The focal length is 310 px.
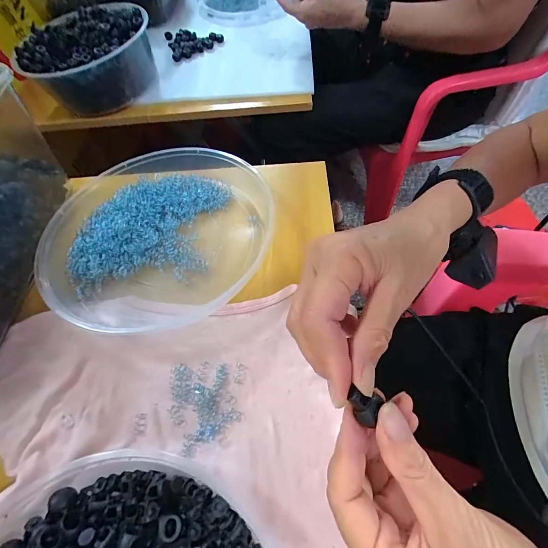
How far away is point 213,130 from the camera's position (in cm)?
70.0

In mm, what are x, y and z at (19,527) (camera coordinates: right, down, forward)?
(-180, 178, 242)

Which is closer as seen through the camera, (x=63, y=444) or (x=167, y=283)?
(x=63, y=444)

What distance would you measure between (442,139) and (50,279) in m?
0.737

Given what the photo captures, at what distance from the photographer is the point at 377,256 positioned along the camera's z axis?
174mm

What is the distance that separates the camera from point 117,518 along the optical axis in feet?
0.742

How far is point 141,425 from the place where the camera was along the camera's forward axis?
0.266m

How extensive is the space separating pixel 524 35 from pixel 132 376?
0.773m

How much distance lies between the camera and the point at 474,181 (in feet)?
0.771

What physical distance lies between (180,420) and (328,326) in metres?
0.171

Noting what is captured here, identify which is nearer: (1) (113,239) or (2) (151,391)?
(2) (151,391)

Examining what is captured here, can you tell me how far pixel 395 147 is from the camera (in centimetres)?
66.2

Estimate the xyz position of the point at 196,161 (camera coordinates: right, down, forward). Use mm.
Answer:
(-96, -142, 390)

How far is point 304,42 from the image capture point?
0.605 meters

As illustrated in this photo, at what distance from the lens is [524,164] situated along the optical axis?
27.9 cm

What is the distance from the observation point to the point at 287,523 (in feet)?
0.749

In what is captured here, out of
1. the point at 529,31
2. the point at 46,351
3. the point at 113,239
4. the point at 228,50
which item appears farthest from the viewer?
the point at 228,50

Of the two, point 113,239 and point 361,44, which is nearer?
point 113,239

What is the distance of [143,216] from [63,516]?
257mm

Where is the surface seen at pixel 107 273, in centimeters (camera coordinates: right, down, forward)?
(-16.9, -0.2, 32.9)

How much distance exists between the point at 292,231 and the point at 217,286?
0.097 metres

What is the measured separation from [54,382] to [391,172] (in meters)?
0.717

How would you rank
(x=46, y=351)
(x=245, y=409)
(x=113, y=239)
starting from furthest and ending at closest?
1. (x=113, y=239)
2. (x=46, y=351)
3. (x=245, y=409)
